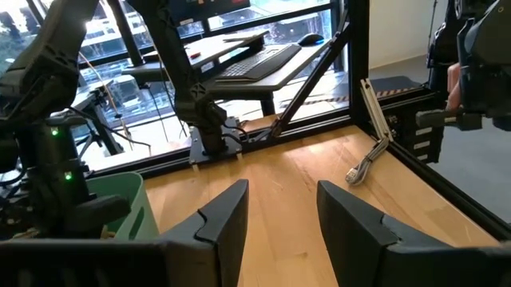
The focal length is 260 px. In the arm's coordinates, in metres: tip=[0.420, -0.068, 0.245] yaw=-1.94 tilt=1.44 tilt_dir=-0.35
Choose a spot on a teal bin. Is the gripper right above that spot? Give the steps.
Teal bin: pixel (133, 227)
Where the gripper would land: below the picture
Offset right in the picture ~ -0.210 m
Offset up in the picture ~ 0.168 m
Picture right, in the arm's axes = (cos(yaw), sin(yaw)) = (cos(-1.94), sin(-1.94)) = (-0.361, -0.933)
Picture up, in the arm's axes = (-sin(yaw), cos(yaw)) = (0.933, -0.361)
Move = offset right * picture right + offset up * picture up = -0.210 * (-0.361, -0.933) + 0.168 * (0.933, -0.361) = (0.233, 0.135) m
Target = tip + move = (0.420, -0.068) + (0.233, 0.135) = (0.653, 0.067) m
Distance to move = sqrt(0.233**2 + 0.135**2) = 0.269 m
Lined up (within 0.02 m)? 0.269 >= 0.02, so no
